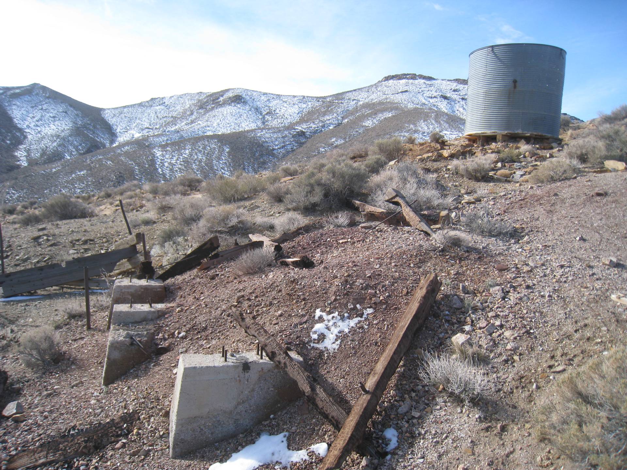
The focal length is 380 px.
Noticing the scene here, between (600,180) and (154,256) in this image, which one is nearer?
(600,180)

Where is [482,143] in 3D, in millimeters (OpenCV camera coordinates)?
(5386, -2919, 12258)

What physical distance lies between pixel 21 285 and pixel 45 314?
169 centimetres

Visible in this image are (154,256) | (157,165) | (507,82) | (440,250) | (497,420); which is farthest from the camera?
(157,165)

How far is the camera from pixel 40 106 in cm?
5981

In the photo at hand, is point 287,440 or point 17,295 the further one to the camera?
point 17,295

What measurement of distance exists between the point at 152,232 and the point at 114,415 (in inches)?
343

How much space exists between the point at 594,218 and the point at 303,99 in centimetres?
6406

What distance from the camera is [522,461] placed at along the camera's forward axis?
262 centimetres

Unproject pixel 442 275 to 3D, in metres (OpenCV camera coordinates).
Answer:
(1.66, 0.52, 4.94)

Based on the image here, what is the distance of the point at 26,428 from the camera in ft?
12.2

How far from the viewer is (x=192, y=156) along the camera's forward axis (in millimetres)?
40062

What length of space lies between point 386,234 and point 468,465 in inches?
158

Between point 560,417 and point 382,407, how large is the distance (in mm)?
1341

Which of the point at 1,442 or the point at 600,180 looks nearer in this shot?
the point at 1,442

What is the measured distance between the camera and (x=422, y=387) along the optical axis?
11.6 ft

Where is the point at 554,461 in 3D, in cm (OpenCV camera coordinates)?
(158, 149, 252)

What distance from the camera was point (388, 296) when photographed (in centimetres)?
455

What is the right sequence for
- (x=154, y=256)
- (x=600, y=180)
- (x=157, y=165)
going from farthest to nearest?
(x=157, y=165) → (x=154, y=256) → (x=600, y=180)

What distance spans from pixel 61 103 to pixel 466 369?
75462 millimetres

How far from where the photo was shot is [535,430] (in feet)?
9.16

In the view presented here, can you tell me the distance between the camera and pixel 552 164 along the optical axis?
8.69m

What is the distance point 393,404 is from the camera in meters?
3.42
